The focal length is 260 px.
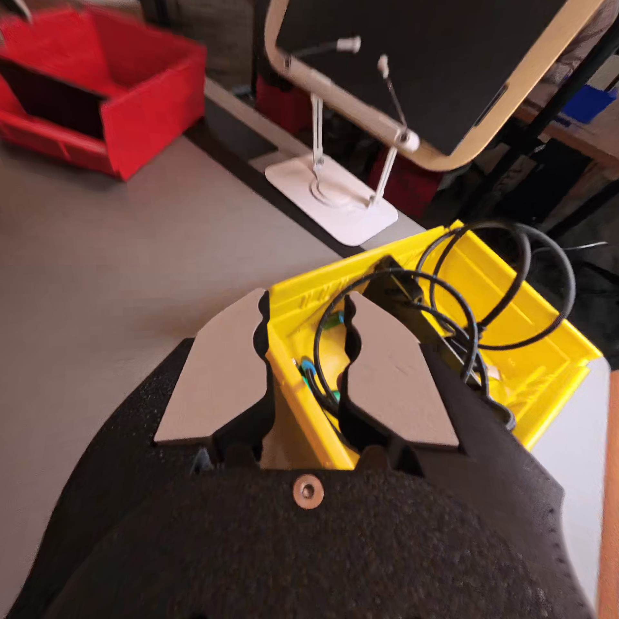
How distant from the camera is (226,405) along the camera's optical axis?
6.9 centimetres

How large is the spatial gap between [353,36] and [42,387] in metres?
0.494

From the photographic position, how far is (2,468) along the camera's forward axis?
20.1cm

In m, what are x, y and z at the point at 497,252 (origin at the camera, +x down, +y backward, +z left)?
(-0.383, -1.738, -1.257)

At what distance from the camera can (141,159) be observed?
0.395m

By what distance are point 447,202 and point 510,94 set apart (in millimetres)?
1986

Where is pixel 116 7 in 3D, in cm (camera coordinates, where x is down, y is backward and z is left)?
(-68.4, -58.9, 43.7)

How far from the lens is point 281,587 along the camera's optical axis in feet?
0.127

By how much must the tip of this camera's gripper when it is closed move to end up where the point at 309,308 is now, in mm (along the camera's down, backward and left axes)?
(7, -140, -1)

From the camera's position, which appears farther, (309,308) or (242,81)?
(242,81)

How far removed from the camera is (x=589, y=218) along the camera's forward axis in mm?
2381

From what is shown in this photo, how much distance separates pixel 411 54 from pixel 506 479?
0.395 m

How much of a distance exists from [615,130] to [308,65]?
5.587ft

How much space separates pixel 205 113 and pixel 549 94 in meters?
1.602

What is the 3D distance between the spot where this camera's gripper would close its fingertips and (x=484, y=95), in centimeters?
30.3

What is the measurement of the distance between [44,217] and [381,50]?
45.3 cm

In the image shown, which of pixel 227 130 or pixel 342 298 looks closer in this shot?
pixel 342 298

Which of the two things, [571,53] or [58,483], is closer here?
[58,483]

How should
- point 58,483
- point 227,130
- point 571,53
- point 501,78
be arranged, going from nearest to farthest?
point 58,483
point 501,78
point 227,130
point 571,53

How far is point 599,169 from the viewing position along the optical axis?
5.462 feet

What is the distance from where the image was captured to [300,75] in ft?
1.117

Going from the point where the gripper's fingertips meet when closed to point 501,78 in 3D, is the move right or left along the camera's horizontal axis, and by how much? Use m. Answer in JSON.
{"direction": "right", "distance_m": 0.190}

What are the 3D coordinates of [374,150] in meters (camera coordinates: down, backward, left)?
(-1.114, -1.815, -0.454)

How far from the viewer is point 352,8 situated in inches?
11.77

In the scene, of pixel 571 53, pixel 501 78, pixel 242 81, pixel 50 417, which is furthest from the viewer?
pixel 242 81

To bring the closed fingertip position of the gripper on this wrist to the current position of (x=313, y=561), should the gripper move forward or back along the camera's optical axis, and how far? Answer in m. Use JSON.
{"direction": "back", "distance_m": 0.103}

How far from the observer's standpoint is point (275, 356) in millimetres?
242
